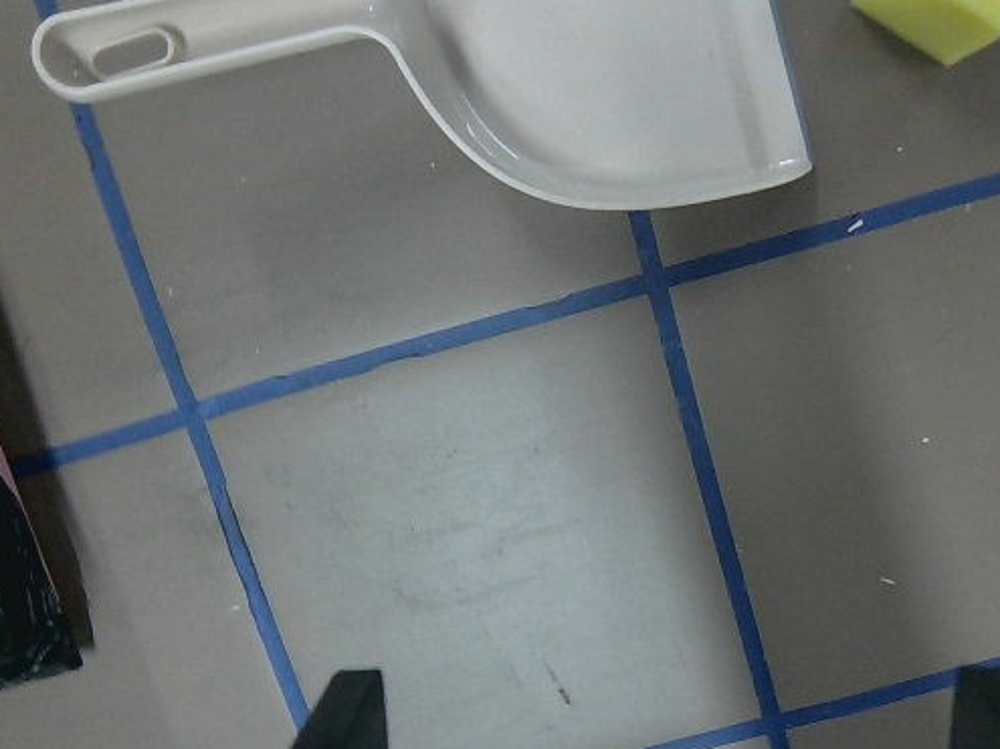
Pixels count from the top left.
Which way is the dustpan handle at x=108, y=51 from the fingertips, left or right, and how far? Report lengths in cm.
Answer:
Around 21.2 cm left.
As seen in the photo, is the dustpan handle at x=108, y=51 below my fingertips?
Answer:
No.
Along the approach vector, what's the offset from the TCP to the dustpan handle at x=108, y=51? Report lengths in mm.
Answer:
243 mm from the fingertips.
